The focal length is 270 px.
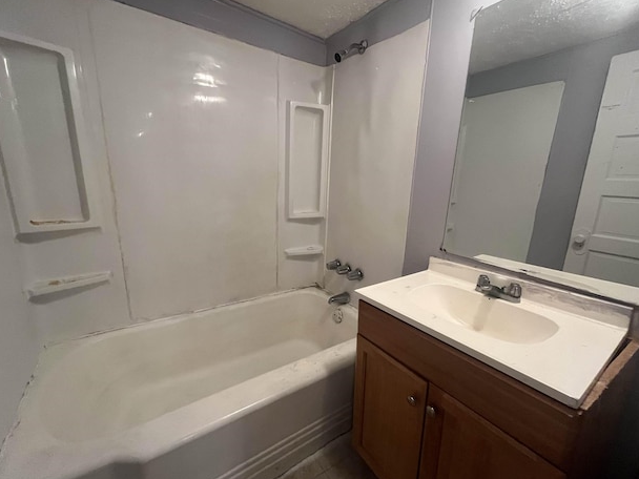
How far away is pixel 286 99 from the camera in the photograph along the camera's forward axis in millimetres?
1631

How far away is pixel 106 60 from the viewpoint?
1145 millimetres

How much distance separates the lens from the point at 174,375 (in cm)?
148

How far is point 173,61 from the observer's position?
4.22ft

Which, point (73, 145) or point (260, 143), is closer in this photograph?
point (73, 145)

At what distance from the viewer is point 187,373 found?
1.52 meters

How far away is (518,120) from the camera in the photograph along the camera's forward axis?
0.99 metres

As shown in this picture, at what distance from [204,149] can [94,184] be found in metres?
0.52

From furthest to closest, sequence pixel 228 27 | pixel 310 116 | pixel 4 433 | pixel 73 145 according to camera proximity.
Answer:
1. pixel 310 116
2. pixel 228 27
3. pixel 73 145
4. pixel 4 433

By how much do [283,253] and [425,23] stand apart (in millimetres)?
1439

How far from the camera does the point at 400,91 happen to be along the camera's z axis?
1.33 metres

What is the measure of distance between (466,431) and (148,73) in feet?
5.98

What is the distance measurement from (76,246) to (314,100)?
60.0 inches

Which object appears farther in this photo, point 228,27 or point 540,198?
point 228,27

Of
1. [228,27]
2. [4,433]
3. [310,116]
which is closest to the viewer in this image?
[4,433]

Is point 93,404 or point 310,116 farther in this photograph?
point 310,116

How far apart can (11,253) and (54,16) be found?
3.08 ft

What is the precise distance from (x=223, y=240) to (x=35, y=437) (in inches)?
40.9

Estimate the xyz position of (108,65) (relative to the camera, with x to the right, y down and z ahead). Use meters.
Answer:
(-0.92, -0.76, 1.15)

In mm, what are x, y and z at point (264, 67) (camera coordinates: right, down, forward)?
(-318, -985, 1522)

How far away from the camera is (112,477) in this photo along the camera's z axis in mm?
759

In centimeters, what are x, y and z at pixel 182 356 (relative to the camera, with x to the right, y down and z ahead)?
(-78, 66, 150)

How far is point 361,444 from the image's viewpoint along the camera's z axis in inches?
42.3
